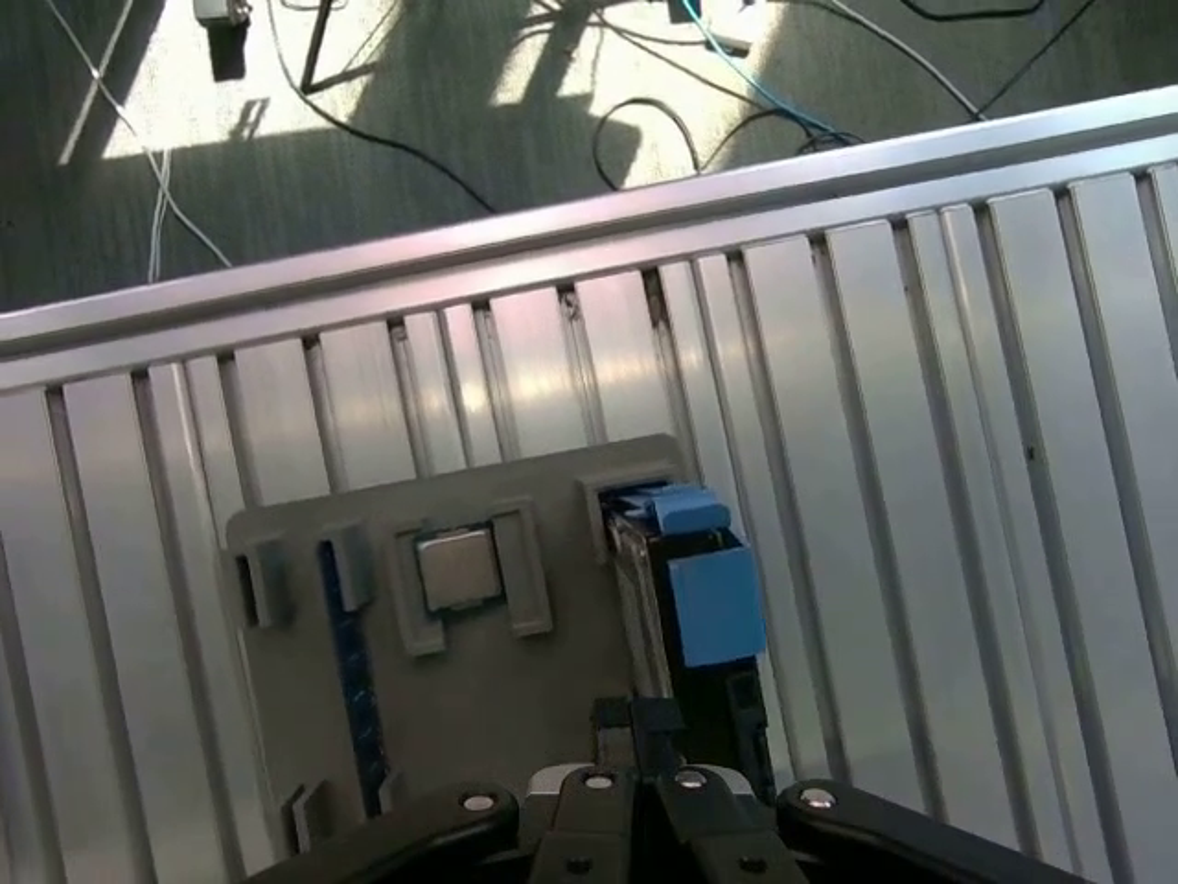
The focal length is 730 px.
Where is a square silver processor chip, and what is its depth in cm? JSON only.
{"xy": [457, 566], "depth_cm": 31.5}
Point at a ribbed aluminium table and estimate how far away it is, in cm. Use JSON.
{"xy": [919, 422], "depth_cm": 33.8}
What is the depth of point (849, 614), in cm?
33.6
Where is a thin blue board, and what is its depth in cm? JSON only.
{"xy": [359, 709], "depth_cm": 30.5}
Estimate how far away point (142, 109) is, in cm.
116.8
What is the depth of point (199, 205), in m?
1.167
